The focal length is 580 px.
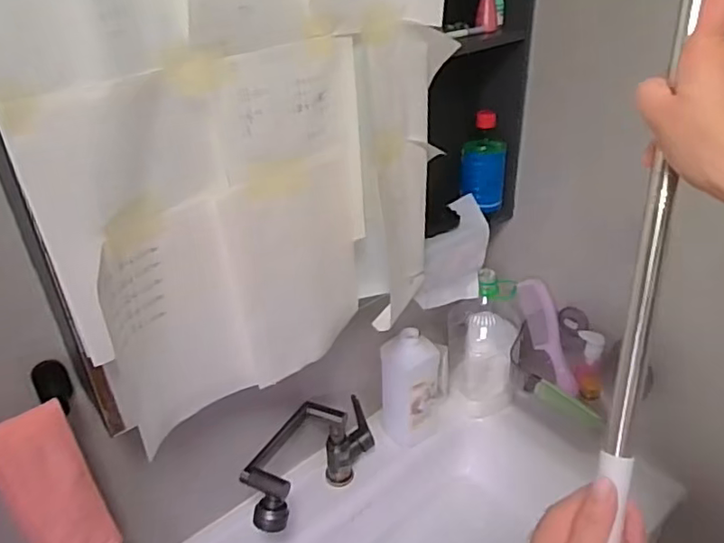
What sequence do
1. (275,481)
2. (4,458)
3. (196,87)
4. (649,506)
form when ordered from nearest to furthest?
1. (196,87)
2. (4,458)
3. (275,481)
4. (649,506)

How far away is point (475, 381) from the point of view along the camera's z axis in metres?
1.117

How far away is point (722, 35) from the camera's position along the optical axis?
37.0cm

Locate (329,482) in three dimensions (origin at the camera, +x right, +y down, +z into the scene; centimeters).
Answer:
(-5.6, 36.1, 100.1)

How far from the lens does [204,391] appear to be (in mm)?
672

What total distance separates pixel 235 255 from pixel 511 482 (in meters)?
0.764

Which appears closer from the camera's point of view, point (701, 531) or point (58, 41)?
point (58, 41)

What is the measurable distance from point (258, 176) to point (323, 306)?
19.9 centimetres

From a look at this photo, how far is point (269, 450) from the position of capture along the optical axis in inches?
34.87

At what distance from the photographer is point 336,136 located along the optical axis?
0.675 m

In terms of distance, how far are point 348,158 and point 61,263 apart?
0.338 meters

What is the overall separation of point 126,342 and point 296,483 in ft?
1.662

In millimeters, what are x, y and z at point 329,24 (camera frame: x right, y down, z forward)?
(-34, -258, 611)

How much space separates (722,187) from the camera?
0.351 metres

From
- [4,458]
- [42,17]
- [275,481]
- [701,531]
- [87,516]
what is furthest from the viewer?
[701,531]

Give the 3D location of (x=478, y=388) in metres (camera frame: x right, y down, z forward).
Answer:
(0.222, 0.224, 1.119)

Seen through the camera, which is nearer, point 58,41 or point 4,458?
point 58,41

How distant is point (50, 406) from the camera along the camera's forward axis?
0.611m

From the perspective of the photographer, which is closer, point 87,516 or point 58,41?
point 58,41

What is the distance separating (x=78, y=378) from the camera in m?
0.684

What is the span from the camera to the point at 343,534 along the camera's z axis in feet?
3.155

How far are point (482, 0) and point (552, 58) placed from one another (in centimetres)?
14.2

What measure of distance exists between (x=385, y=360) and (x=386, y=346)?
0.026 meters
